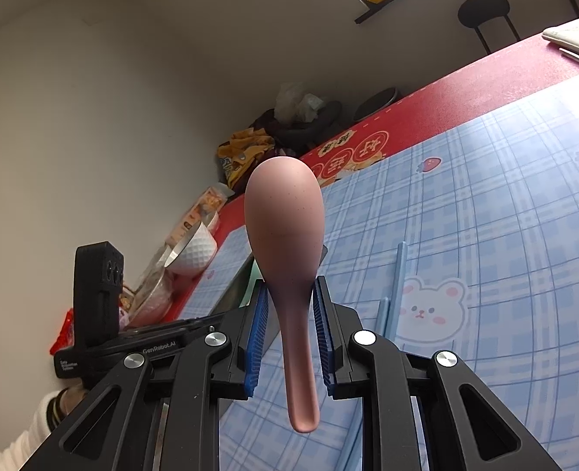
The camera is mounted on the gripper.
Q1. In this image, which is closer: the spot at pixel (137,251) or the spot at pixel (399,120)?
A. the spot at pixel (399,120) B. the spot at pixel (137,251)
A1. A

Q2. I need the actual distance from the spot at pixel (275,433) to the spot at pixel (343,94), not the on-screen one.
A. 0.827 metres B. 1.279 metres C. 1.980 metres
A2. B

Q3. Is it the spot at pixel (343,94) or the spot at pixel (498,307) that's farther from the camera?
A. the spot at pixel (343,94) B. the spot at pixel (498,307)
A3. A

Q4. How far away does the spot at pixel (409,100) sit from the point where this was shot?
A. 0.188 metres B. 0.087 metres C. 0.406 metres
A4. C

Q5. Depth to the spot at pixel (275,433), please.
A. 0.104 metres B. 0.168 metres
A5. B

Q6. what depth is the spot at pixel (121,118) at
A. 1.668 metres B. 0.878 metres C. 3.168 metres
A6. B

